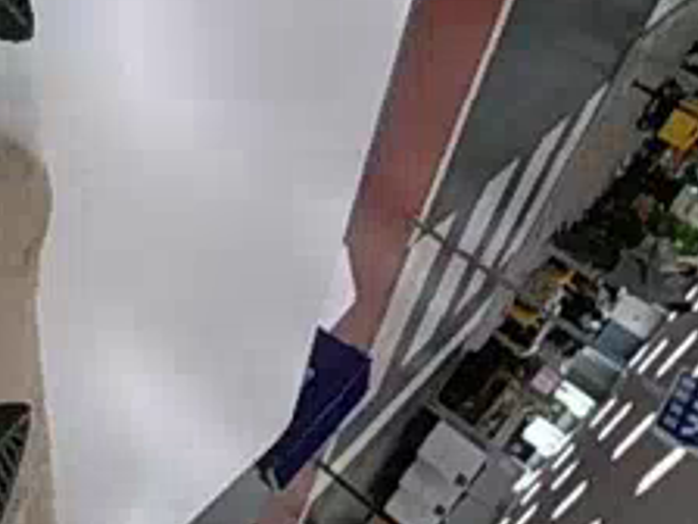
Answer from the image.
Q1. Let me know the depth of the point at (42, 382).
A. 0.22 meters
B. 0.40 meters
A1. B

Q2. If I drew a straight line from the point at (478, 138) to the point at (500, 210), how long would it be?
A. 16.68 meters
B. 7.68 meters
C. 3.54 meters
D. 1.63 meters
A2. D

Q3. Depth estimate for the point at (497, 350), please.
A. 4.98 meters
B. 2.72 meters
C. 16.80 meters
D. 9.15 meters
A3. D

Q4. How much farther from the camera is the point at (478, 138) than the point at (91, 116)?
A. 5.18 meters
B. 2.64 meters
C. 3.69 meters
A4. C

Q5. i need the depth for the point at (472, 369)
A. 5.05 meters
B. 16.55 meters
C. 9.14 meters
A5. C

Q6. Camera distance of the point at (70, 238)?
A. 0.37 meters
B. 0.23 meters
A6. A

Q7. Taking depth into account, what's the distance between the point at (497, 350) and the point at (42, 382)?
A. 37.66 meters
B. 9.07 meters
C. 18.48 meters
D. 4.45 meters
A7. B

